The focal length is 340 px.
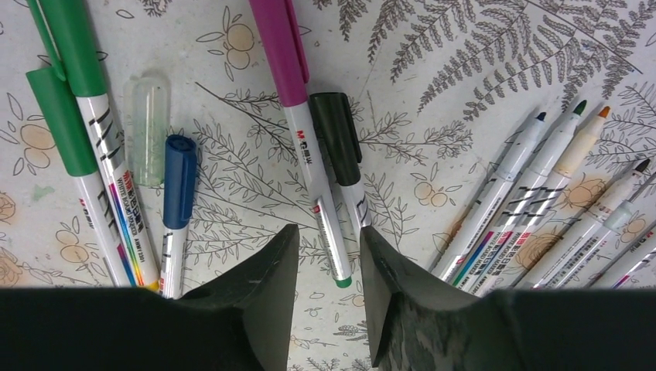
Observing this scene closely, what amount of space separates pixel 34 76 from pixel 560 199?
0.23 meters

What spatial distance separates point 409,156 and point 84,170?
0.451 ft

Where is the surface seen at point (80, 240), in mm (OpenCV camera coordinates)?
(-122, 25, 161)

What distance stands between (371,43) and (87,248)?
165 mm

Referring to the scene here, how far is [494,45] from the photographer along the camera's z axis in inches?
5.27

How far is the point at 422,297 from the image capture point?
6.8 cm

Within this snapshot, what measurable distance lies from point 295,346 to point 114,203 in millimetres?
135

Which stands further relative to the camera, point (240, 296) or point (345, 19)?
point (345, 19)

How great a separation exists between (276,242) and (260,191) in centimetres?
4.6

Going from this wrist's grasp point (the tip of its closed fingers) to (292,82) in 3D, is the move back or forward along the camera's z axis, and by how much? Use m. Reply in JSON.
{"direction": "back", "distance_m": 0.024}

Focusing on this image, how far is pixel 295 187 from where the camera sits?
15.7cm

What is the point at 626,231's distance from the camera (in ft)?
0.61

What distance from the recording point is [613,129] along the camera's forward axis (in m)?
0.15

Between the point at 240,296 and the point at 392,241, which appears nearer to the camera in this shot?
the point at 240,296

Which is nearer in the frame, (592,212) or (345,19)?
(345,19)

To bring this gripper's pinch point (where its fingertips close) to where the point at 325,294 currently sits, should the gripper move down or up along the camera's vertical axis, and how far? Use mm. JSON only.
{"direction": "down", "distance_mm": 41}

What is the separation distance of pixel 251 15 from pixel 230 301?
0.337ft

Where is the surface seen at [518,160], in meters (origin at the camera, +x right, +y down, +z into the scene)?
(0.085, -0.013, 0.150)

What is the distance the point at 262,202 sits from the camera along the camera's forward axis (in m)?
0.16

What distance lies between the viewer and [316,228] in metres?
0.17

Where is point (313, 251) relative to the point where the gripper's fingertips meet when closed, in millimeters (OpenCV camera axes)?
(-8, 14, 26)

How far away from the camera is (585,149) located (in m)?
0.15

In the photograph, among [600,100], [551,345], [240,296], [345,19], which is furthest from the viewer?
[600,100]

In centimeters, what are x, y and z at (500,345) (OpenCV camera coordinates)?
(1.6, 1.5, 3.2)

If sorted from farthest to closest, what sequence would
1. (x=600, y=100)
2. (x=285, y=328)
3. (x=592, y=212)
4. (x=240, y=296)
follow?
1. (x=592, y=212)
2. (x=600, y=100)
3. (x=285, y=328)
4. (x=240, y=296)

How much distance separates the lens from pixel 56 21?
109 millimetres

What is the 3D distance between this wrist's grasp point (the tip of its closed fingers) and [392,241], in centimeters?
4.4
